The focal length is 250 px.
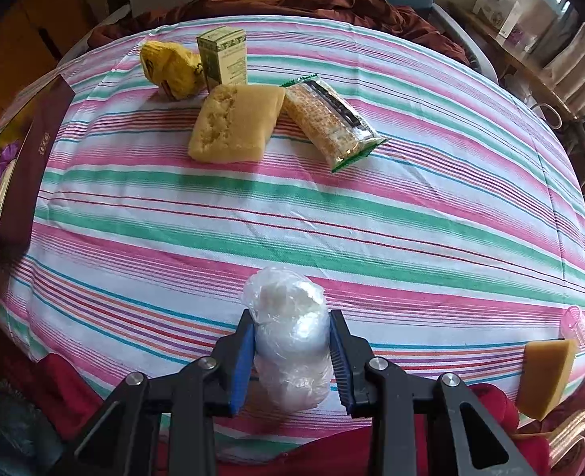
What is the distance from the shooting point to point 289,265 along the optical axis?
0.518 ft

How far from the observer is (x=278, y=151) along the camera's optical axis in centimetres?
18.7

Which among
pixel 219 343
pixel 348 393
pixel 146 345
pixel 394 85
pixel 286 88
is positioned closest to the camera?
pixel 348 393

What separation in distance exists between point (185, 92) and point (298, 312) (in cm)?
22.0

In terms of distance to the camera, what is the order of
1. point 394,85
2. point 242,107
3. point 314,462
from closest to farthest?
1. point 314,462
2. point 242,107
3. point 394,85

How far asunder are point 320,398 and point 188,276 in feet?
0.36

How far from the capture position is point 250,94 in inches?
6.45

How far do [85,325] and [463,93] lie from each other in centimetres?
50.1

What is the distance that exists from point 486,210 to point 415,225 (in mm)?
97

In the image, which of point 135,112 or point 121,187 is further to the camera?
point 135,112

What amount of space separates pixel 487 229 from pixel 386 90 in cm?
17.7

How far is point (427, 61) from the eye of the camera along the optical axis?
0.848 ft

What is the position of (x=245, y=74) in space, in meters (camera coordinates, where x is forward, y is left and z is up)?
(0.188, 0.042, 0.151)

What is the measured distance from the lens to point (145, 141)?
18.6cm

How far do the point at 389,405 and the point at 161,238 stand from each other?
167mm

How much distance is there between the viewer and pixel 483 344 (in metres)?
0.14

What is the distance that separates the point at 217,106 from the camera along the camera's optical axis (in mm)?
163

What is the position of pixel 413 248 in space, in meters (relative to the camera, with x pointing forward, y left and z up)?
(0.167, -0.090, -0.006)

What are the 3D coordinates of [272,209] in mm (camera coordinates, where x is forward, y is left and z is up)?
(170, 14, 19)

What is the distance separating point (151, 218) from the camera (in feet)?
0.53

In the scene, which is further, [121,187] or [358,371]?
[121,187]

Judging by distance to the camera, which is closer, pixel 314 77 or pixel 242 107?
pixel 242 107

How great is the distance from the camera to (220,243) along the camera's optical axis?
160 millimetres
